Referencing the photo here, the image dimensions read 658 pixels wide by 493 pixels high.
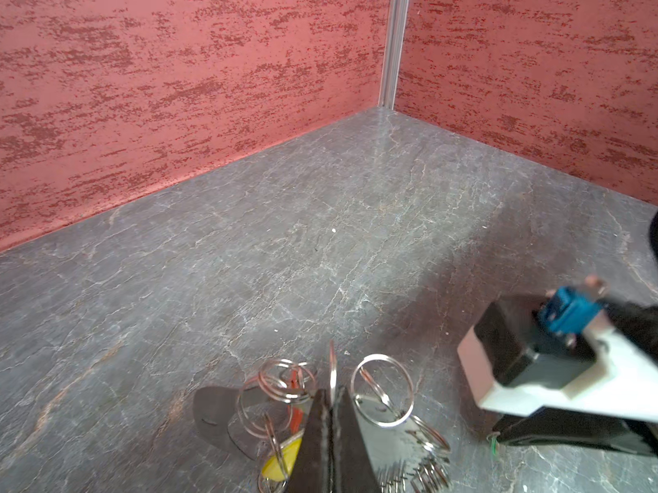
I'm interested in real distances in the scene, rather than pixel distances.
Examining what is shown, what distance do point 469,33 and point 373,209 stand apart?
1.582ft

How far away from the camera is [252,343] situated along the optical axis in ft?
0.966

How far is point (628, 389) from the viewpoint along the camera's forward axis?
112 millimetres

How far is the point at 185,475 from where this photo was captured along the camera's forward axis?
0.219 metres

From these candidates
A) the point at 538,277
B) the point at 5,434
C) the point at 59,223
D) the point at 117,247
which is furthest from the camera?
the point at 59,223

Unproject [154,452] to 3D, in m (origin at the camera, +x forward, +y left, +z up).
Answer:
(0.228, 0.142, -0.157)

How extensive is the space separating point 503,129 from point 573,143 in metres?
0.138

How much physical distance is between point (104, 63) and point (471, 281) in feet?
1.852

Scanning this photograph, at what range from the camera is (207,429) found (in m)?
0.240

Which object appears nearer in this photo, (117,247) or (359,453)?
(359,453)

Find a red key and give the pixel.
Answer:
(294, 410)

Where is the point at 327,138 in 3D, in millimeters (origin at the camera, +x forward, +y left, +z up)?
(637, 3, 233)

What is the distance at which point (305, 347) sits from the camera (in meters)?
0.291

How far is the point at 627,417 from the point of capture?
13.6cm

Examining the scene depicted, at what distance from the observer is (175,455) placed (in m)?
0.228

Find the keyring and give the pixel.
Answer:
[382, 395]

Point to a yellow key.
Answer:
[279,463]

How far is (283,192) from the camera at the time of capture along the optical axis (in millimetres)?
485

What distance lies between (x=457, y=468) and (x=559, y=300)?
18.7 cm

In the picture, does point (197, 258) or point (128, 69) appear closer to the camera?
point (197, 258)
